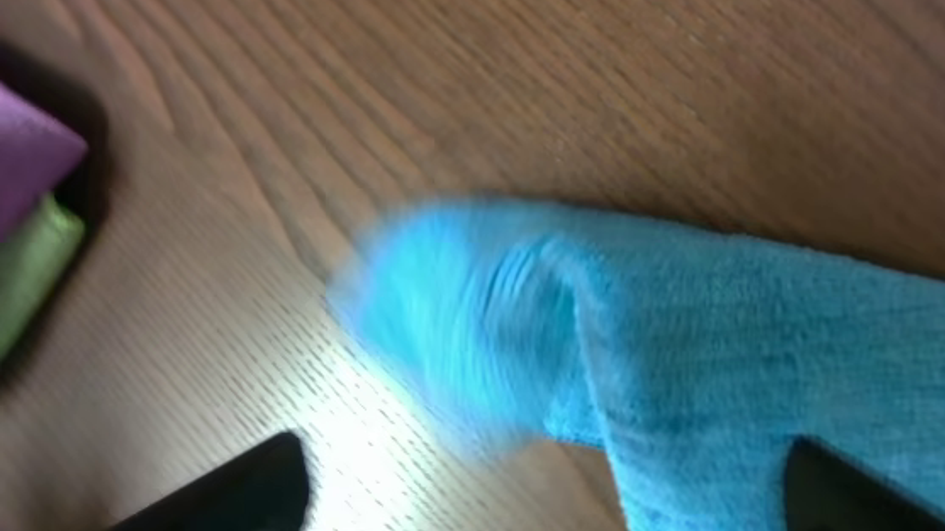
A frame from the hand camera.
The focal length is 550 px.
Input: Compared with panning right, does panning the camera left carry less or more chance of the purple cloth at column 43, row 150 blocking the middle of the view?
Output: more
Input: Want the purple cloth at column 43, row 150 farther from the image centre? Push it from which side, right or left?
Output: right
